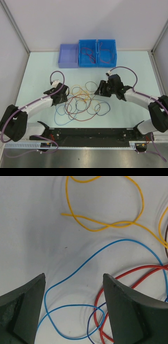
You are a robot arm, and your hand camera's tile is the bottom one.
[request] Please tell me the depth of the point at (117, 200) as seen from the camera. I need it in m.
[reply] About 0.152 m
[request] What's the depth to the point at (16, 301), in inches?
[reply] About 3.0 in
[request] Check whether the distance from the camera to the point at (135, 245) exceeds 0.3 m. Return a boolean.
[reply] False
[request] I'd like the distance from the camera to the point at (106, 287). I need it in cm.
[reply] About 13.8 cm
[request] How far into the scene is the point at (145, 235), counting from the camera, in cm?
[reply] About 16.3 cm
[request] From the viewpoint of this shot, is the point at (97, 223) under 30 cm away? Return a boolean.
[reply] True
